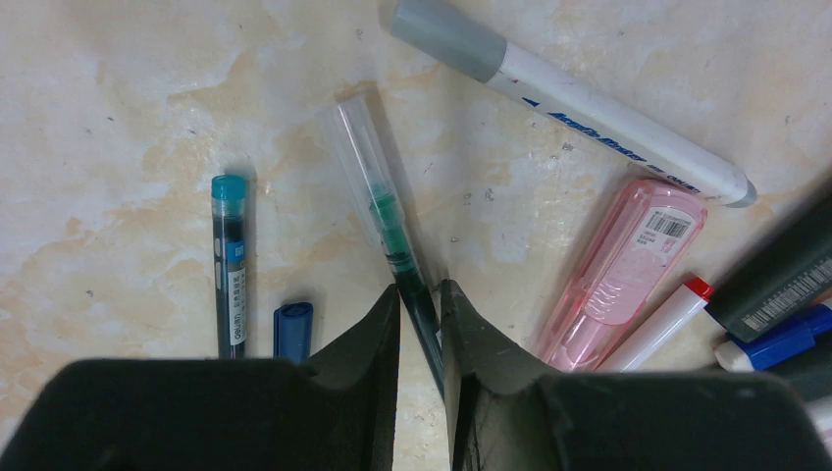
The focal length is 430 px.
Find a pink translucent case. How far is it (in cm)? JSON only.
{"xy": [653, 221], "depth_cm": 12.8}
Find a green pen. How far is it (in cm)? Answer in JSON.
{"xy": [347, 122], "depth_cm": 12.6}
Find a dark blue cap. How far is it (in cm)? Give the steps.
Pixel: (292, 316)
Edge pixels: (274, 333), (311, 333)
Size in the image = 311 - 274 = 37 px
Physical size ≈ 1.3 cm
Depth = focal length * physical size / size in the image = 430 * 1.3 / 37 = 15.1 cm
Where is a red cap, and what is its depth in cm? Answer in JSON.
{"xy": [702, 289], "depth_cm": 14.7}
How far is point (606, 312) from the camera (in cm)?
14.3
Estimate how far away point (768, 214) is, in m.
0.144
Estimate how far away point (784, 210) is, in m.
0.144
